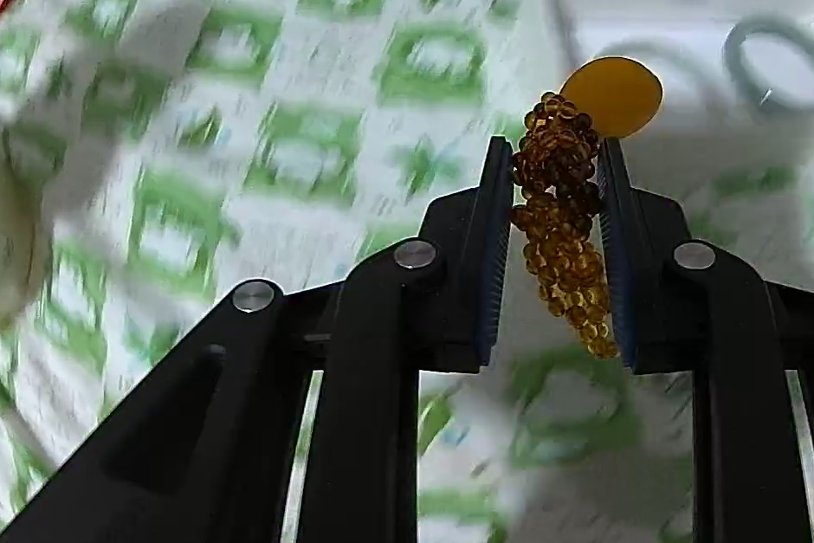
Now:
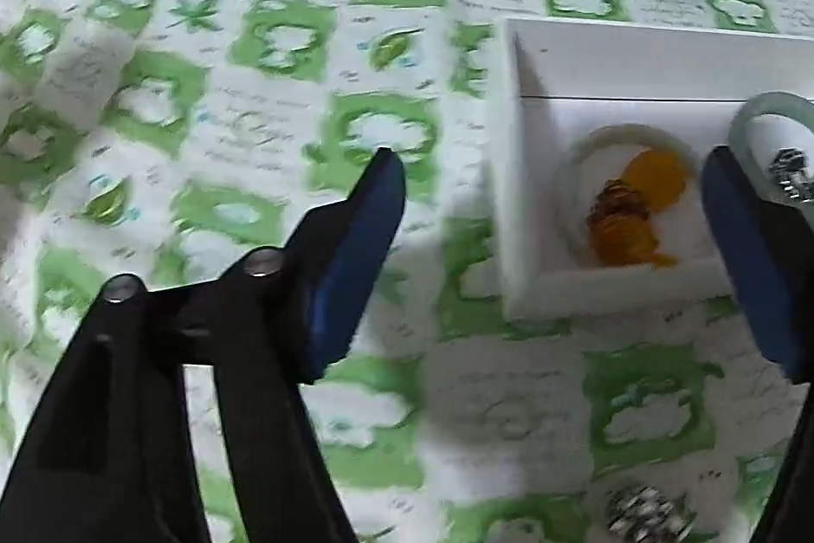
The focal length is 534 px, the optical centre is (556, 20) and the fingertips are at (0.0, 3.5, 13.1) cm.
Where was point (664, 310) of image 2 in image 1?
[682, 189]
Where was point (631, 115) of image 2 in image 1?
[645, 34]
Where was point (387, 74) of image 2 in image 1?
[437, 9]
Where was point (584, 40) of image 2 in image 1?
out of view
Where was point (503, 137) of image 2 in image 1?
[540, 51]
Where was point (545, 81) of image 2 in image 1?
[574, 7]
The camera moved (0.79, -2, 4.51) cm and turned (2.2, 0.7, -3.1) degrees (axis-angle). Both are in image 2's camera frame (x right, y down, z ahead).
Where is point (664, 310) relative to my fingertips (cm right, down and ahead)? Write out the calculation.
In image 1: (682, 189)
Lens distortion: too large to triangulate
Depth ~ 16.3 cm
Right of the camera ~ 3.8 cm
Down from the camera ~ 10.1 cm
From the fingertips = (right, down, depth) - fingertips = (3.8, 10.1, 16.3) - (0.0, 3.5, 13.1) = (3.8, 6.6, 3.2) cm
Between the fingers? no
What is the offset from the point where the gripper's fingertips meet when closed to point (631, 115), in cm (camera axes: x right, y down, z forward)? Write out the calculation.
In image 1: (645, 34)
Lens distortion: small
Without the rotation = (645, 34) rotated by (-2.2, -0.7, 3.1) degrees = (637, 59)
Shift in y = 59 - 115 = -56 px
Pixels from centre = 59 - 20 = 39 px
Depth = (focal length * move down - pixels from centre * move ahead) / shift = (534 * (-2) - 39 * 4.51) / (-56) = (-1068 - 175.89) / (-56) = -1243.89 / (-56) = 22.2 cm
Right of the camera = (x - centre x) * depth / focal length = (631 - 556) * 22.2 / 534 = 3.1 cm
Down from the camera = (y - centre y) * depth / focal length = (115 - 20) * 22.2 / 534 = 3.9 cm
From the fingertips = (right, down, depth) - fingertips = (3.1, 3.9, 22.2) - (0.0, 3.5, 13.1) = (3.1, 0.4, 9.1) cm
Between the fingers? no
